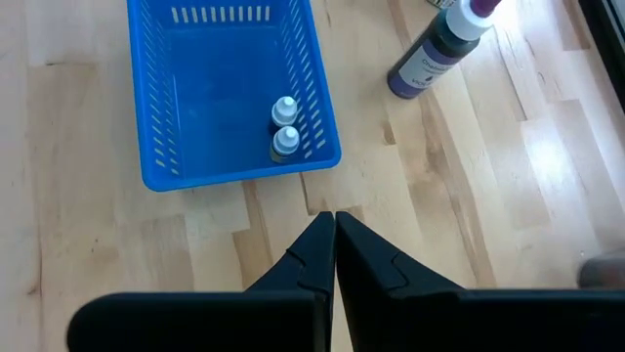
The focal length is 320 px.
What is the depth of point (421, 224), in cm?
25.8
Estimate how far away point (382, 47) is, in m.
0.288
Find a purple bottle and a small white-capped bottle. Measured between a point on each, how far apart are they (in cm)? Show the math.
Purple bottle: pixel (447, 40), depth ≈ 20.9 cm
Small white-capped bottle: pixel (285, 107), depth ≈ 20.5 cm
Gap across the image ≈ 11.6 cm
Depth gap = 20.9 − 20.5 = 0.4 cm
Total distance = √(gap across the image² + depth gap²) = √(11.6² + 0.4²) = 11.6 cm
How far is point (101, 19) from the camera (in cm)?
24.0
